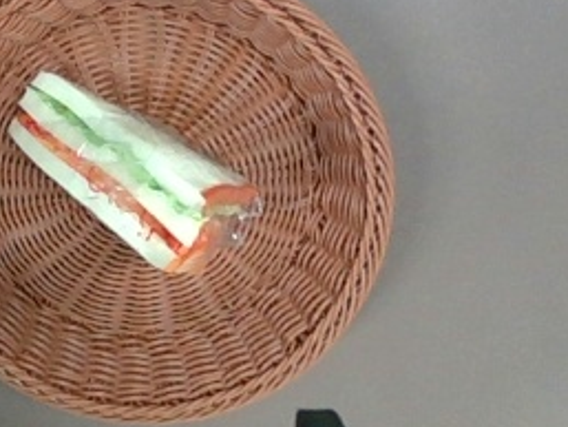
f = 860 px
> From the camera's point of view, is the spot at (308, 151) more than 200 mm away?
Yes
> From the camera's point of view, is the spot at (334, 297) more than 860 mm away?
No
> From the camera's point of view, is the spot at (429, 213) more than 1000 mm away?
No
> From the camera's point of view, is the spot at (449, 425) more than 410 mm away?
Yes
